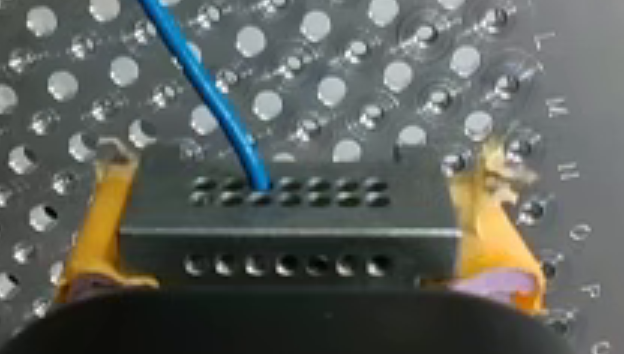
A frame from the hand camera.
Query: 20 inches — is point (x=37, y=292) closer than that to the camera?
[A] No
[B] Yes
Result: [B]
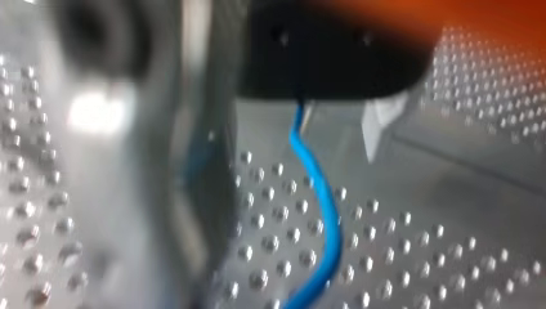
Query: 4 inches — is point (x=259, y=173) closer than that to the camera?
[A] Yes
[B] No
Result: [B]
